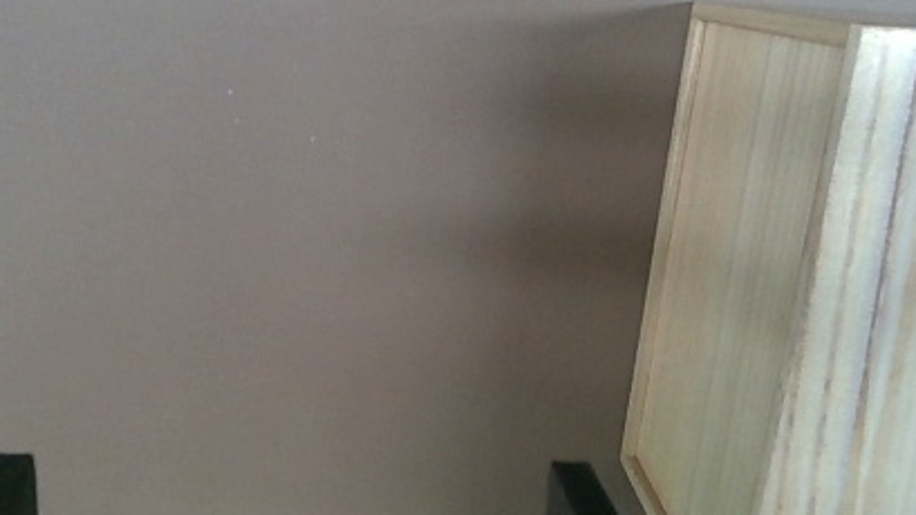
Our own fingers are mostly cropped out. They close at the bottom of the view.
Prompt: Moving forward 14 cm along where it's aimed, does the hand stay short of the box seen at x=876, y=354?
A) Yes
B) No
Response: A

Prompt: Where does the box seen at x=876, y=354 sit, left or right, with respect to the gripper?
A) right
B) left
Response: A

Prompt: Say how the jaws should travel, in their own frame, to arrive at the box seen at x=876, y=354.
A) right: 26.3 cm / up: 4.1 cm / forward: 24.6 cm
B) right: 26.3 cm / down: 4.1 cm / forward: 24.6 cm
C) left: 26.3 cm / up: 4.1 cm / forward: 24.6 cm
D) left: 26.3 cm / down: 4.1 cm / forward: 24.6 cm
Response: B

